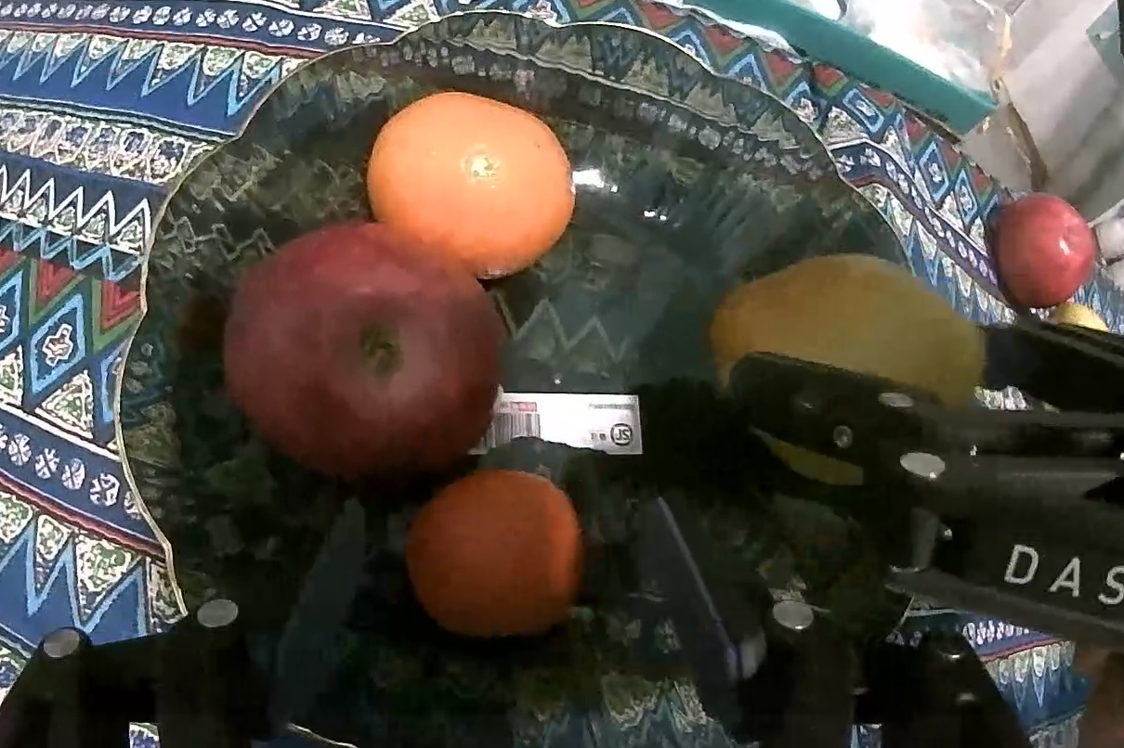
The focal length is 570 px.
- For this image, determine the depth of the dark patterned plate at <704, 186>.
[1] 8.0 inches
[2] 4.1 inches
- 1
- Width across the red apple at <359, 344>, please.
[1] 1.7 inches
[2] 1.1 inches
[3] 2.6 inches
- 3
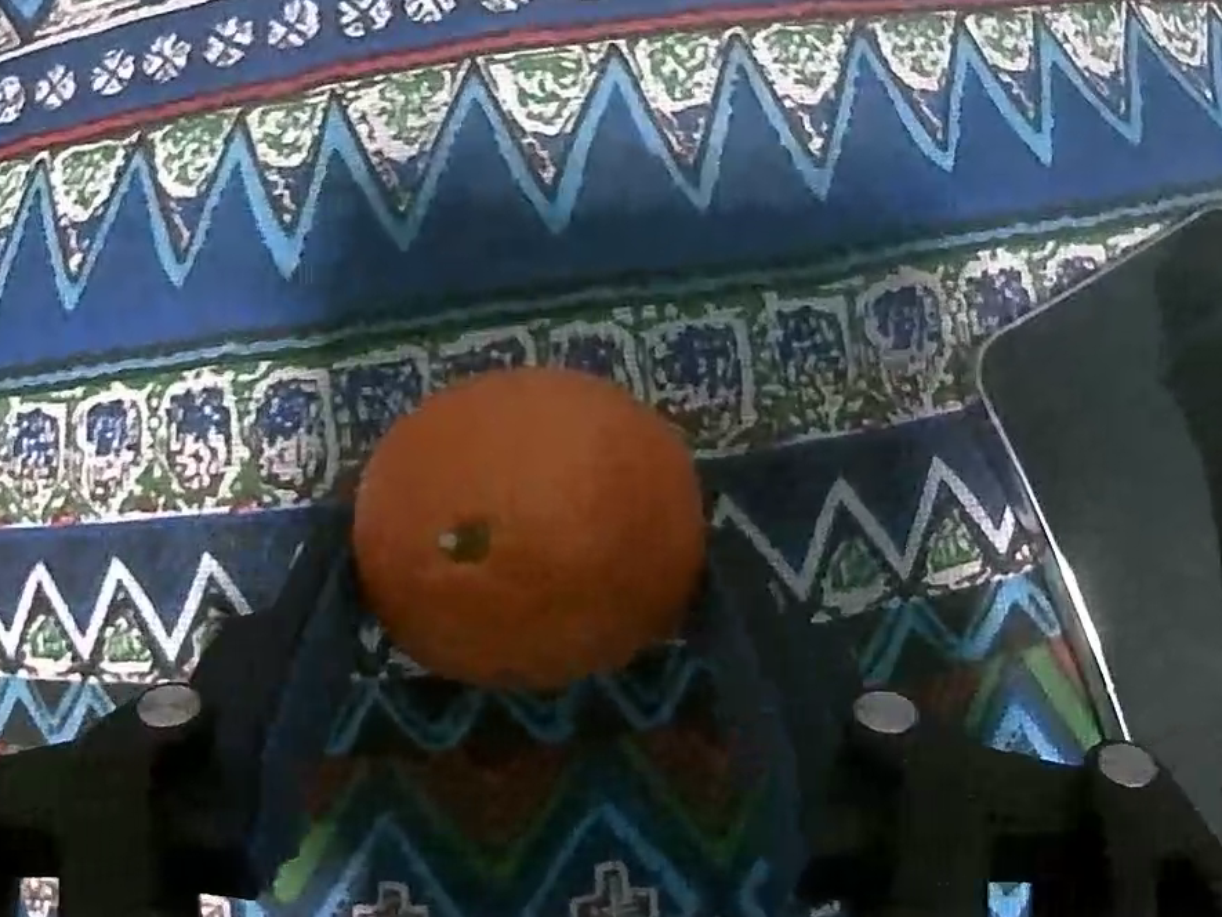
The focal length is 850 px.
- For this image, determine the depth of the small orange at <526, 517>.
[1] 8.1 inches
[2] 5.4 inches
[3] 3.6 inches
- 3
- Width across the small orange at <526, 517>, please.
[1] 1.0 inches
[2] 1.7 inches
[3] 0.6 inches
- 2
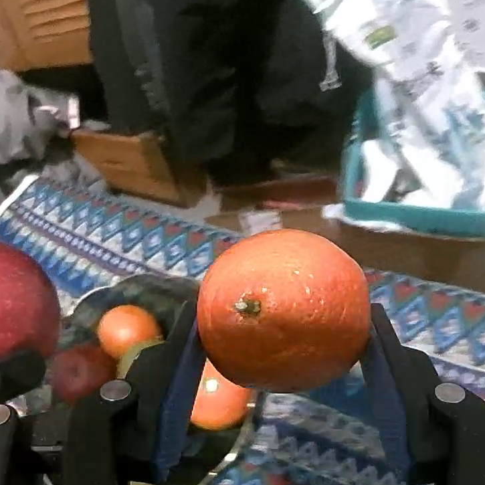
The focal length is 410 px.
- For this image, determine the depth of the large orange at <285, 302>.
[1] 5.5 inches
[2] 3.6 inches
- 2
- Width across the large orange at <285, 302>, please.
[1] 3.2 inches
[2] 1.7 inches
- 2
